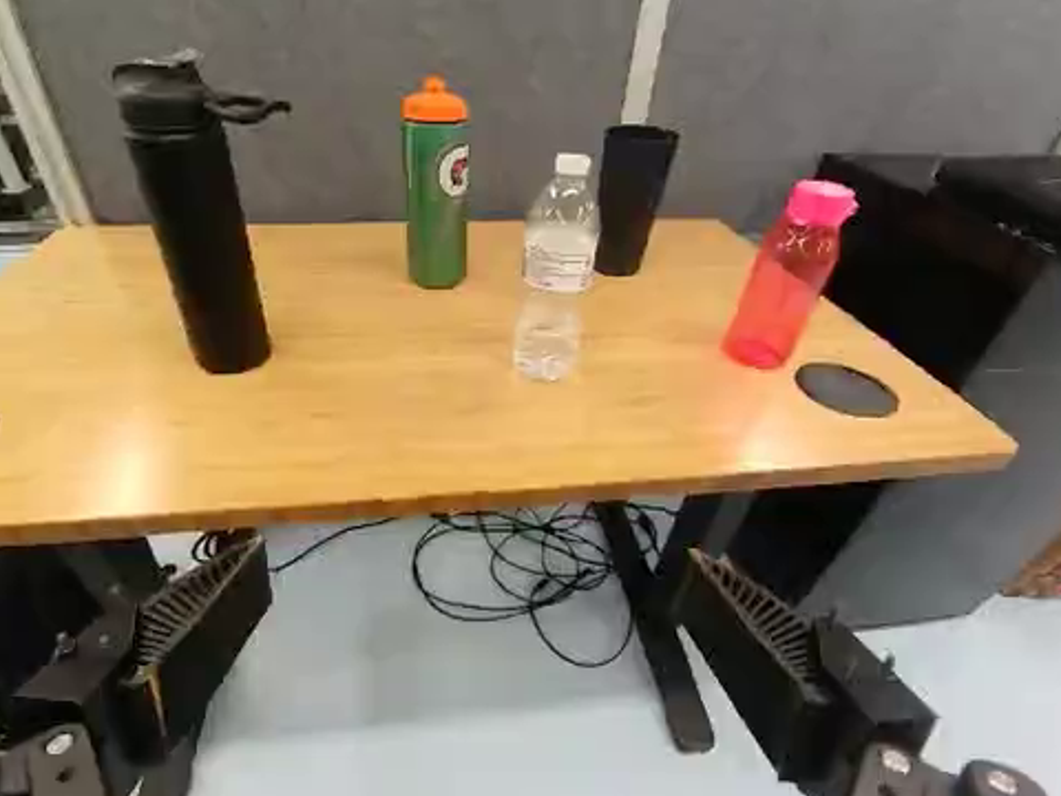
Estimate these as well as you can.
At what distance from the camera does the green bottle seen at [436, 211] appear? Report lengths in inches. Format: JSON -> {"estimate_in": 24.3}
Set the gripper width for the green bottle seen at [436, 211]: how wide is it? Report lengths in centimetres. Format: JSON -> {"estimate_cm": 7.4}
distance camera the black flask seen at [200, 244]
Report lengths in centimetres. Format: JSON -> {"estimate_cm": 44.0}
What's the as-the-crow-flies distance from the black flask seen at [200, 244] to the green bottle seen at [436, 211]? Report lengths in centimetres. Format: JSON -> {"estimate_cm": 27.6}
